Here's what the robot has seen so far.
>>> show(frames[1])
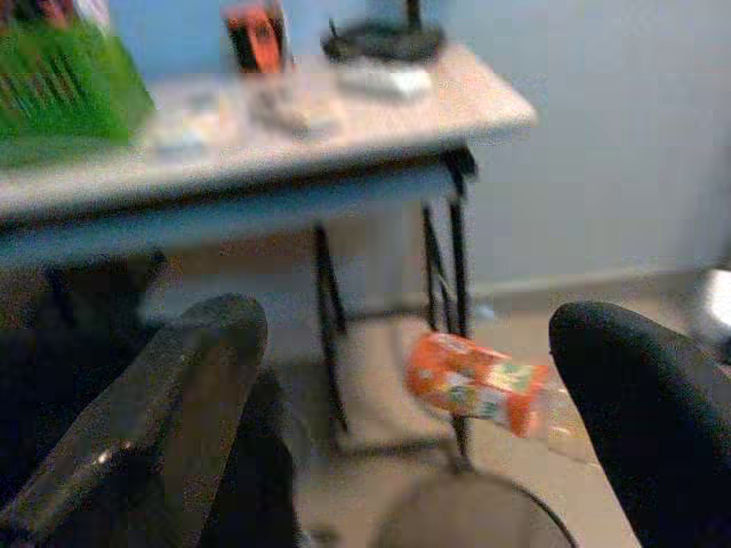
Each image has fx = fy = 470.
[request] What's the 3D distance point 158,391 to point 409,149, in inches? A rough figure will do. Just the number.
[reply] 15
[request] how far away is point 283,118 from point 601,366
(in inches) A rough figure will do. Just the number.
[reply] 17
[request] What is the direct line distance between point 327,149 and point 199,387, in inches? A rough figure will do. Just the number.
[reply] 15
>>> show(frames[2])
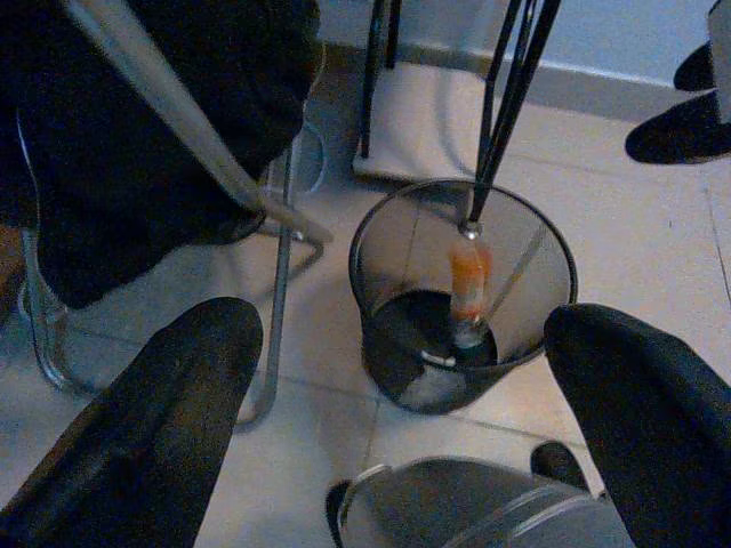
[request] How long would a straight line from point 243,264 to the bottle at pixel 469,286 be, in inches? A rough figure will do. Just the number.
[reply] 14
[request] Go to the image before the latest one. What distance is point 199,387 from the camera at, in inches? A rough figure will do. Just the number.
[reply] 3
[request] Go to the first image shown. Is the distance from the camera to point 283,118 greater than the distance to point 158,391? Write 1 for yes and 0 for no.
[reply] 1
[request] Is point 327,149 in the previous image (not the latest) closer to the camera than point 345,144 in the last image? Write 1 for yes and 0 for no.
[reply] 1
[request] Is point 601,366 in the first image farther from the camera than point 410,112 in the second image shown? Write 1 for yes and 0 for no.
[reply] 0
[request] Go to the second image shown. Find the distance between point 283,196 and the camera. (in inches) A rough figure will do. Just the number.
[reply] 21
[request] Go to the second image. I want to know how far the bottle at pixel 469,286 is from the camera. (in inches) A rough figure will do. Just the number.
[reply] 26
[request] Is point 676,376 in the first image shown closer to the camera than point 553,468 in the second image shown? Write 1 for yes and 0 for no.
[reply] 1
